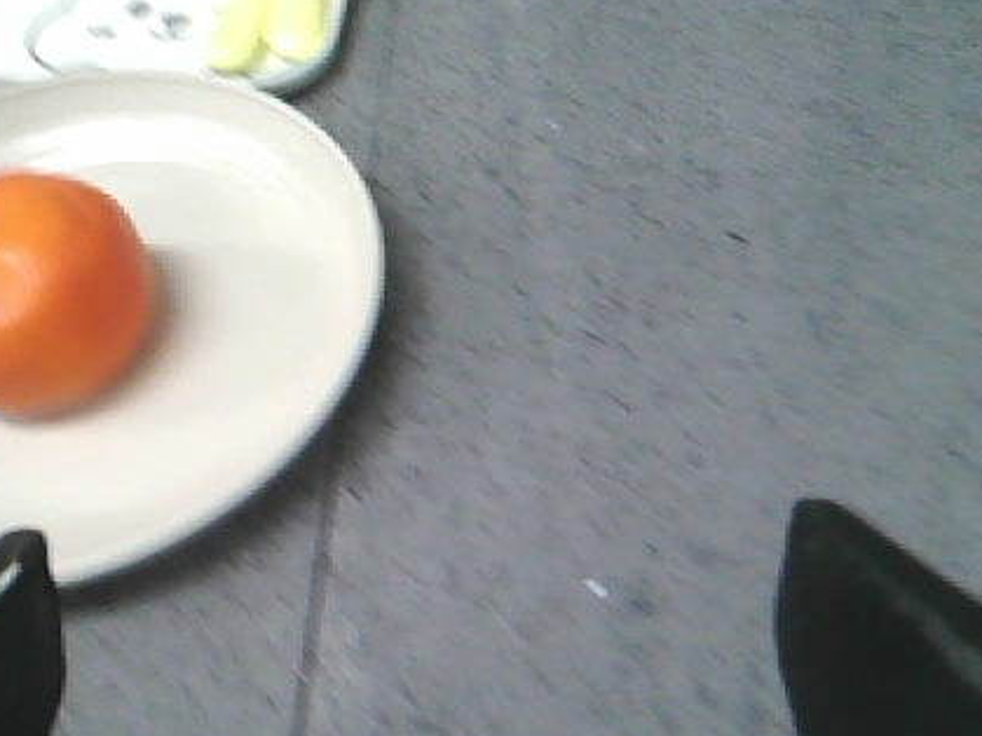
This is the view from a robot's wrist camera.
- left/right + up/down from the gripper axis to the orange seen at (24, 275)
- Shift 4.2 inches to the left and 1.4 inches down.
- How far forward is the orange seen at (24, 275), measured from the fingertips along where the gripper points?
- 7.8 inches from the fingertips.
